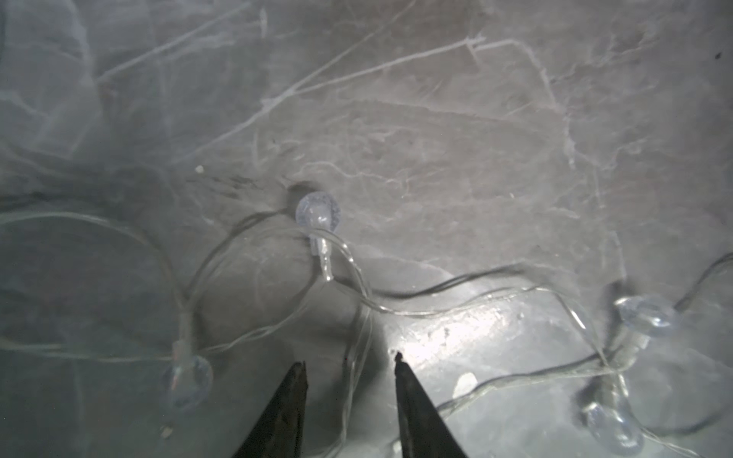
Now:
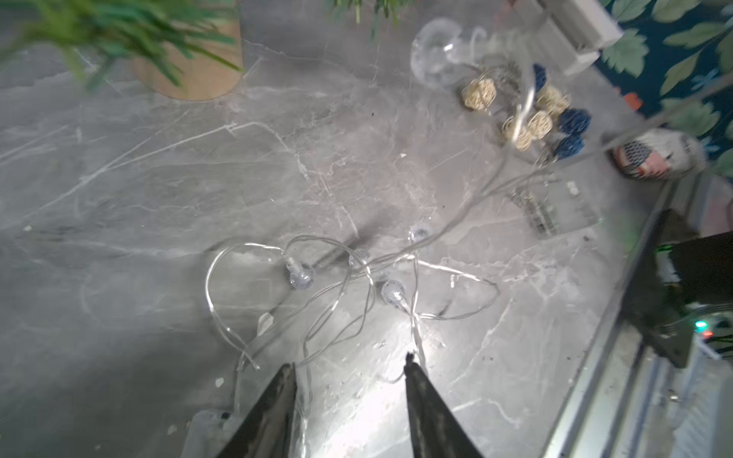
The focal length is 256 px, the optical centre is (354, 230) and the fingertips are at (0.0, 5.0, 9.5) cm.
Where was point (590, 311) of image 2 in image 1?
out of view
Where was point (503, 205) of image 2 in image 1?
out of view
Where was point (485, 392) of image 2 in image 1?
out of view
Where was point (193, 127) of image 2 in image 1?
[419, 35]
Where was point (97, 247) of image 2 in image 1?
[277, 219]
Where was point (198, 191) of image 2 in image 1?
[410, 156]
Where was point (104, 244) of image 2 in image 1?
[284, 215]
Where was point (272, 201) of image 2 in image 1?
[510, 198]
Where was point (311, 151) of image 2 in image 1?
[591, 116]
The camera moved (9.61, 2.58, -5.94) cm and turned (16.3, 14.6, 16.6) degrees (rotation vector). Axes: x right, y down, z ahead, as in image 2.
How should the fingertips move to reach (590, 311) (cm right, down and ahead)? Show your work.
Same point in image 1: out of view, so can't triangulate
Estimated depth ~ 24.0 cm
Right of the camera ~ 22.2 cm
Down from the camera ~ 7.1 cm
Offset = (right, down, depth) - fingertips = (22.2, 7.1, 24.0) - (0.0, 5.0, 9.5) = (22.2, 2.1, 14.5) cm
Between the fingers? no
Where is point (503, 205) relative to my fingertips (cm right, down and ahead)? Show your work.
Same point in image 1: out of view, so can't triangulate
Estimated depth ~ 25.4 cm
Right of the camera ~ 14.8 cm
Down from the camera ~ -2.3 cm
Offset = (right, down, depth) - fingertips = (14.8, -2.3, 25.4) - (0.0, 5.0, 9.5) = (14.8, -7.3, 15.9) cm
Between the fingers? no
